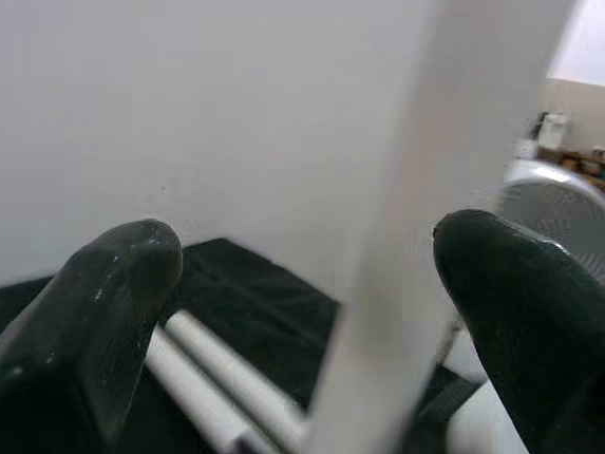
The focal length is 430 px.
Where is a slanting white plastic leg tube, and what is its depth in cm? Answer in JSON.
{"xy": [272, 409], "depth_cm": 36.9}
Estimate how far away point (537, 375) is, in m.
0.066
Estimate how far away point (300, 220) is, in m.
0.797
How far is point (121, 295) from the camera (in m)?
0.070
